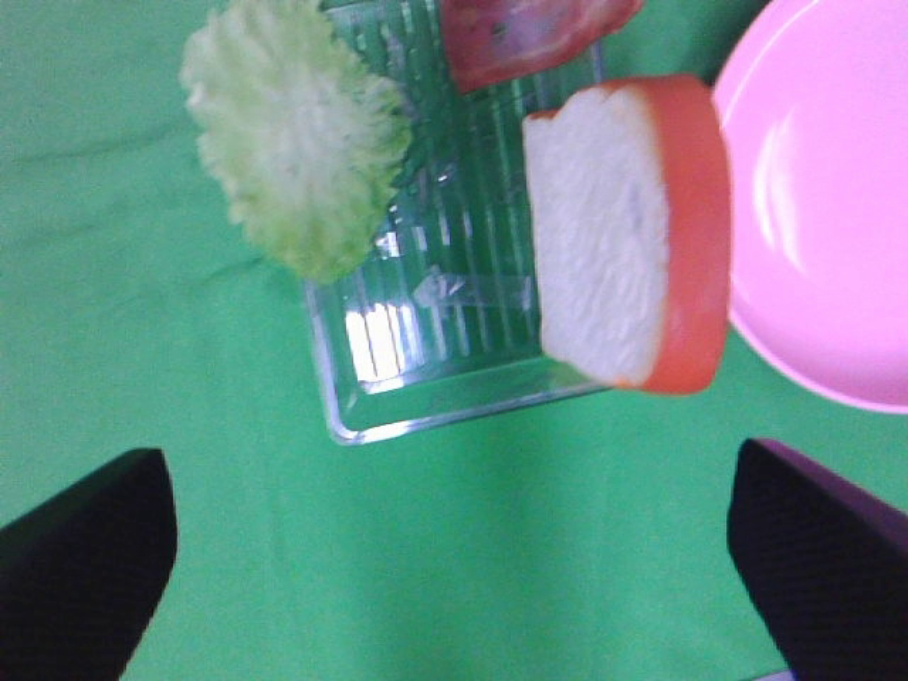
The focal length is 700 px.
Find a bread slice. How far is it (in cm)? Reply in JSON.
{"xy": [626, 163], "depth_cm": 20.6}
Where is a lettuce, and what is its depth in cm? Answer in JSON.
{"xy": [304, 141], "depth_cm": 29.0}
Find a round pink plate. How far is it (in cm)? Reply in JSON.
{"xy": [812, 88], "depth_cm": 31.8}
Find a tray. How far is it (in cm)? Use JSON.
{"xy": [427, 336], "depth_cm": 33.3}
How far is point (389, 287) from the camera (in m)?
0.329
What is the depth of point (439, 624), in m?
0.356
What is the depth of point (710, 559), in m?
0.355
